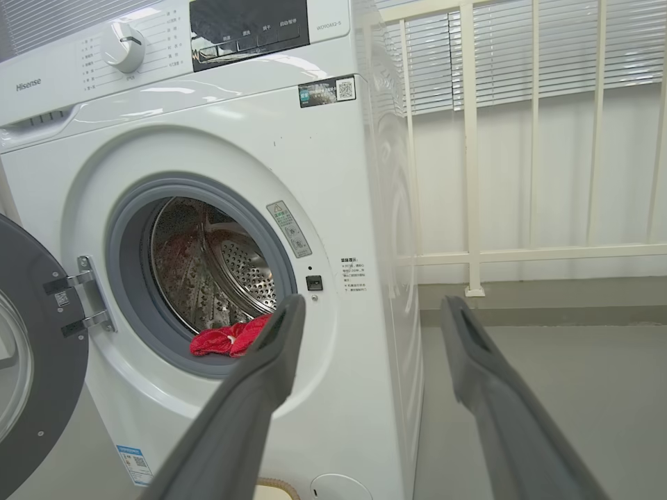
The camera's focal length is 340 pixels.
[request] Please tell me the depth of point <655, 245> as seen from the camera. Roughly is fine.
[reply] 1026 millimeters
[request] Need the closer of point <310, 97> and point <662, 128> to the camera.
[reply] Point <310, 97>
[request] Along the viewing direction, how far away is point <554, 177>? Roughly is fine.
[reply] 1086 millimeters
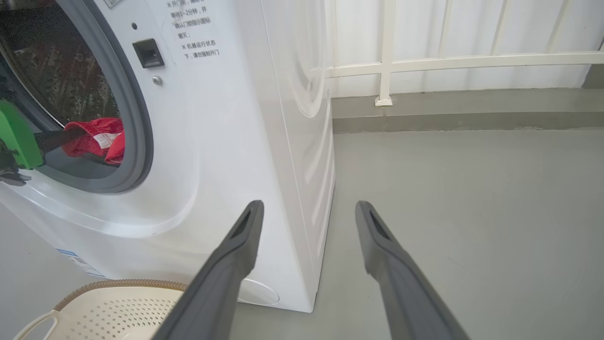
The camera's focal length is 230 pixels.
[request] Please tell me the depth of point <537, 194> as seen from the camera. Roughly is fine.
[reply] 547 millimeters
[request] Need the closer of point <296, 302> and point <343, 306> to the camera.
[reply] Point <296, 302>
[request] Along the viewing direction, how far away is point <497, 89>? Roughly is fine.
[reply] 926 millimeters
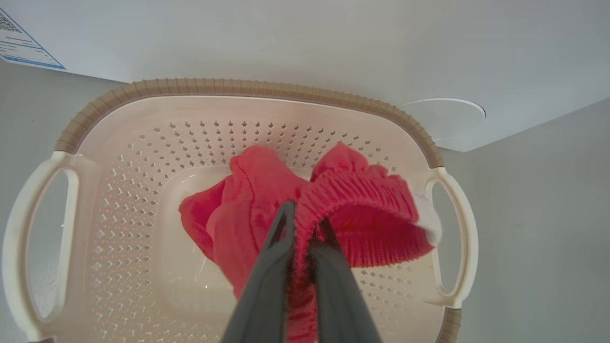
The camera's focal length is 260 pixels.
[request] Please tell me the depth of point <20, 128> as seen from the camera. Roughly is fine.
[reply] 253 millimeters
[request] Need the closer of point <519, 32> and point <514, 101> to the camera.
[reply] Point <519, 32>
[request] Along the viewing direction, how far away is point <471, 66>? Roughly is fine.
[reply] 190 millimeters
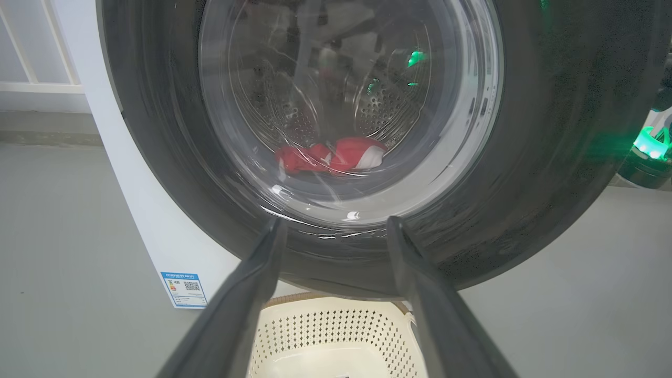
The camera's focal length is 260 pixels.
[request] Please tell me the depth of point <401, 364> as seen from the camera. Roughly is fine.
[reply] 413 millimeters
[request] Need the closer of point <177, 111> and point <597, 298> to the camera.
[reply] Point <177, 111>
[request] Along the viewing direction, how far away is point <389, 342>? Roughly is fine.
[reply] 444 millimeters
